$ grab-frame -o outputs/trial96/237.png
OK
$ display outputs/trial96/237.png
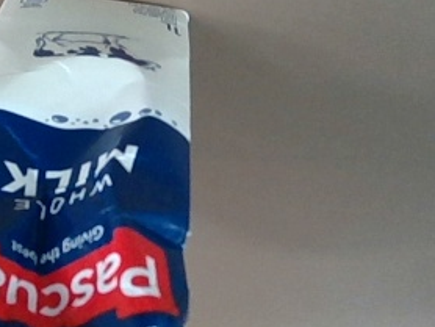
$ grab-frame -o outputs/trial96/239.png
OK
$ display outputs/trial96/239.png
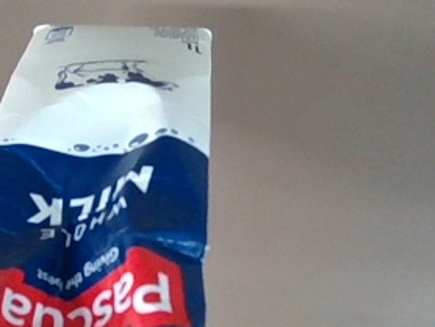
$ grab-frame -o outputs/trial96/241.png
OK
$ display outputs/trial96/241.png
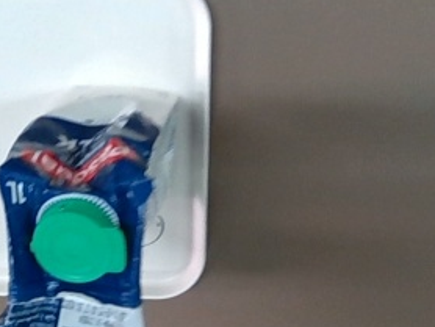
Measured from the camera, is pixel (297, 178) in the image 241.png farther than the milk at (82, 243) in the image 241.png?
yep

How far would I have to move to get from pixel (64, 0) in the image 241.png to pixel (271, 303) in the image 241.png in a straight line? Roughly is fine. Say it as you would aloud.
twenty-five centimetres

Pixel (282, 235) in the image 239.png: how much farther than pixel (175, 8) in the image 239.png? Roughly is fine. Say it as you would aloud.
ten centimetres

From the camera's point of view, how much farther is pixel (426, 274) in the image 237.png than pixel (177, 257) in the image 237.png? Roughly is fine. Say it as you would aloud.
twenty-two centimetres

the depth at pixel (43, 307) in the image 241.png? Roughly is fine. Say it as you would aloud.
twenty-six centimetres

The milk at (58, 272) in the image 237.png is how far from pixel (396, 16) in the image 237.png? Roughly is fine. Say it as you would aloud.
twenty centimetres

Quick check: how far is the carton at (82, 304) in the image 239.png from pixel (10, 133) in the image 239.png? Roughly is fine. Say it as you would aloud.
six centimetres

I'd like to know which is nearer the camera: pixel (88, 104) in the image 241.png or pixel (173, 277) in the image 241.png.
pixel (88, 104) in the image 241.png

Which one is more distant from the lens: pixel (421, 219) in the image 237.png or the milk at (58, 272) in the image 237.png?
pixel (421, 219) in the image 237.png

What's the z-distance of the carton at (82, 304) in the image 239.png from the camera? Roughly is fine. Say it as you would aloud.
twelve centimetres

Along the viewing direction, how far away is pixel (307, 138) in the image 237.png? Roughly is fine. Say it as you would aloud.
twenty-nine centimetres

